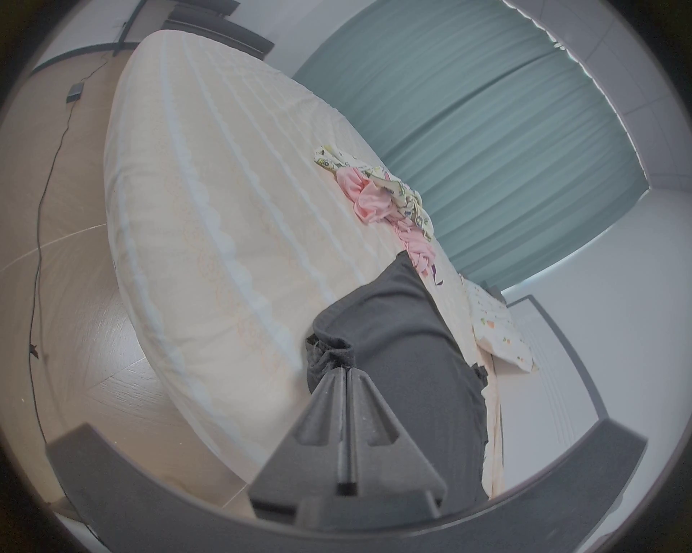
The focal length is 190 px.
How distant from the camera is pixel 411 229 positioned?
512 mm

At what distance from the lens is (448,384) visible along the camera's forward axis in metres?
0.31

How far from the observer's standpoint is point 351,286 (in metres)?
0.24

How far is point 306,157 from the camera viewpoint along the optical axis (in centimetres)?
33.0

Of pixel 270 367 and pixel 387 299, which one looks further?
pixel 387 299

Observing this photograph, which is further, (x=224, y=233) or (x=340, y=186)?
(x=340, y=186)

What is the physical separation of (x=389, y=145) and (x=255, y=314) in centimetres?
186.2

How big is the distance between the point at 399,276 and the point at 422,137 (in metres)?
1.64

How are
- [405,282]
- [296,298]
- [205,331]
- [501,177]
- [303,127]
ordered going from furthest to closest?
[501,177] → [303,127] → [405,282] → [296,298] → [205,331]

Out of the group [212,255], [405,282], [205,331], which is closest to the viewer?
[205,331]

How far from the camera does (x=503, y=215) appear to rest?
123.3cm

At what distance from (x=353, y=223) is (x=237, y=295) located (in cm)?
24.8

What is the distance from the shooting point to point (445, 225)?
1508 mm

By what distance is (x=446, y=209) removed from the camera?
1456mm

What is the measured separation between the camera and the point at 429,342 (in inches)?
12.95

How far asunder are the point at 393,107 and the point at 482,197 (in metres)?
1.13

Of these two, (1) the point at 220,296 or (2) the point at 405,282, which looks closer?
(1) the point at 220,296

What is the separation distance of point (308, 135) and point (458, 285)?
1023 millimetres

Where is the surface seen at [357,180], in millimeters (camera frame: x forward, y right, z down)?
(368, 26, -204)

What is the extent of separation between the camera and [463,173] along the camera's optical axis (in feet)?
4.19

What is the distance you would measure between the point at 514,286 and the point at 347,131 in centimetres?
180.3

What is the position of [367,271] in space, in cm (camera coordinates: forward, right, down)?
(28.8, 3.4, -0.8)

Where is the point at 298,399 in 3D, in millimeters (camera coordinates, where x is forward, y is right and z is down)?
(123, -35, 93)
